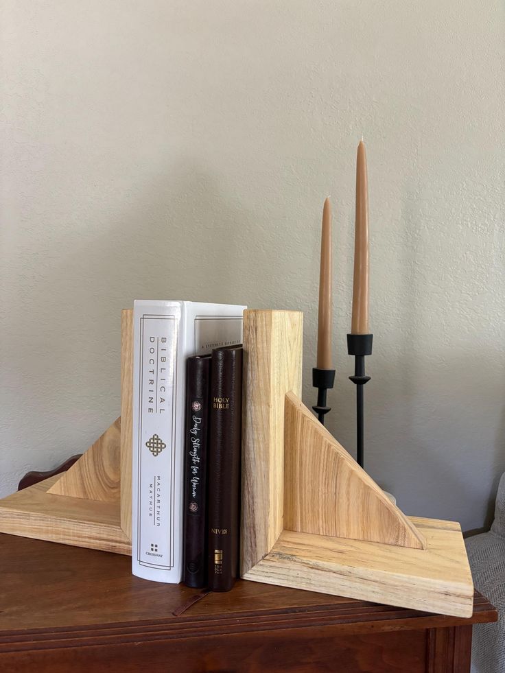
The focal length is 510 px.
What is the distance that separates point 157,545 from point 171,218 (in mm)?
586

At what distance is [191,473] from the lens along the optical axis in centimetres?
51

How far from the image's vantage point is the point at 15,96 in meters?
0.89

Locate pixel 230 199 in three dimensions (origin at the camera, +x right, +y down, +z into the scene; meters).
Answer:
(-0.04, -0.25, 0.91)

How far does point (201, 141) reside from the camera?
0.90 meters

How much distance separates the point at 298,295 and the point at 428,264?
23 centimetres

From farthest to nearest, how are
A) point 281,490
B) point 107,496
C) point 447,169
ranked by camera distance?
point 447,169, point 107,496, point 281,490

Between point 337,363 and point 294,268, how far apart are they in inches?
7.4

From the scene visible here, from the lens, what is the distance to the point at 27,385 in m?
0.92

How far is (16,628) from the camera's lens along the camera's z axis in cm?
44

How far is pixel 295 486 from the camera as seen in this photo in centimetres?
55

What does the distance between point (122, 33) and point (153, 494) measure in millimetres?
805

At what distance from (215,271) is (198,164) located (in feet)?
0.63

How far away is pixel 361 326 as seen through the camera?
27.0 inches

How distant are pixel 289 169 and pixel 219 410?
0.55 m

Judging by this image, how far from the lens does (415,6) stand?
87 cm

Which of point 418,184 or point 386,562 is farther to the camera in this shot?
point 418,184

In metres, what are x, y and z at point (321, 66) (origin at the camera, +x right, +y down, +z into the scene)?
(0.12, -0.47, 0.89)

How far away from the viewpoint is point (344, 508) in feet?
1.78

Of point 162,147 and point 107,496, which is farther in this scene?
point 162,147

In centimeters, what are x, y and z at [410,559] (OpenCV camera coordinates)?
(15, 22, 49)

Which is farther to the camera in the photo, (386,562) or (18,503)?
(18,503)

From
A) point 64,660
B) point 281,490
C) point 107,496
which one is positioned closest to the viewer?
point 64,660
